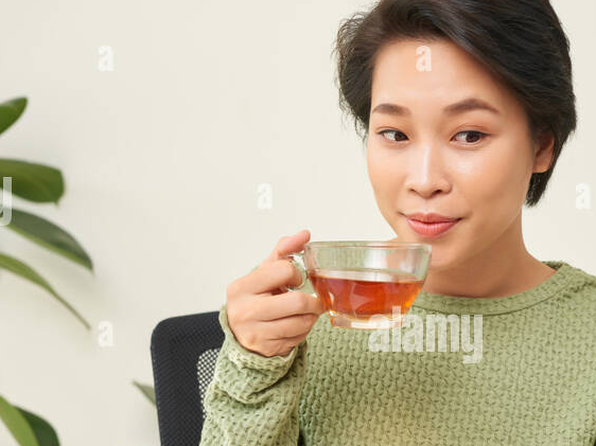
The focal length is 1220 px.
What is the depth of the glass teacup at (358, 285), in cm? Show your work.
Edge pixels: (301, 259), (430, 259)
True size ~ 12.4 cm
Size in pixels = 430 - 301 = 129 px
Distance from the camera = focal length * true size / size in pixels = 1220 * 12.4 / 129 = 117.3 cm
